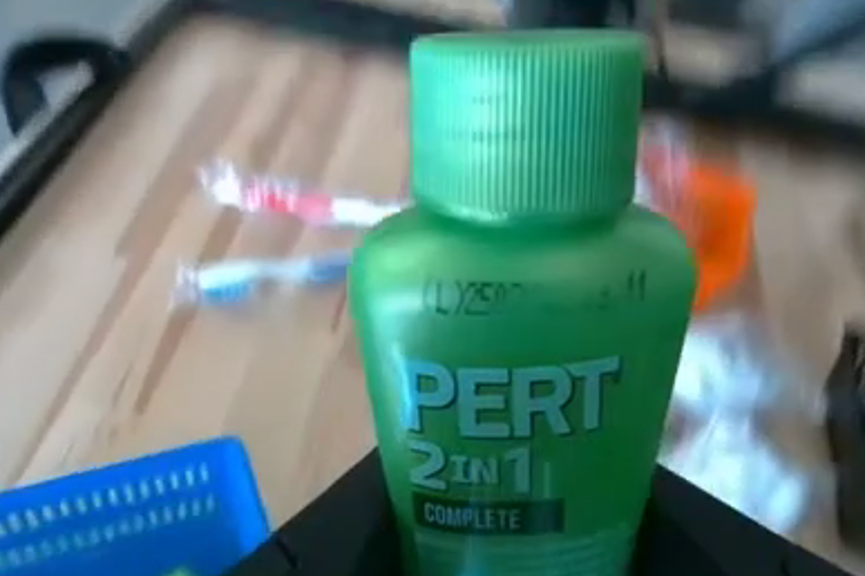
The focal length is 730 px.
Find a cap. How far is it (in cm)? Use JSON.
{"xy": [528, 108], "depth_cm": 6.8}
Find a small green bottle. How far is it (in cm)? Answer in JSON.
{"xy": [508, 409], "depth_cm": 7.5}
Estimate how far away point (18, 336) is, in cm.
43.6
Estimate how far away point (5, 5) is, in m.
2.190
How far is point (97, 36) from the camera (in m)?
0.574
